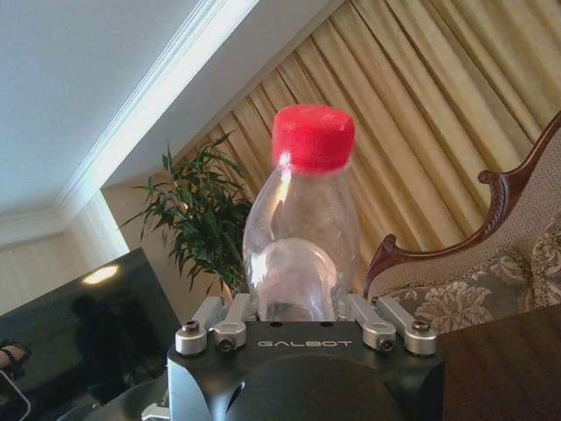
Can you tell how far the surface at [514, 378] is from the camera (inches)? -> 17.5
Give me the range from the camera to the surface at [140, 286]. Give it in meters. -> 2.470
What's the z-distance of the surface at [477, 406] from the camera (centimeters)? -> 43.4
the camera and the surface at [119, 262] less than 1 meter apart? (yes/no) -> no
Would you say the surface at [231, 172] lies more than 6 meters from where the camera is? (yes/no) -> no
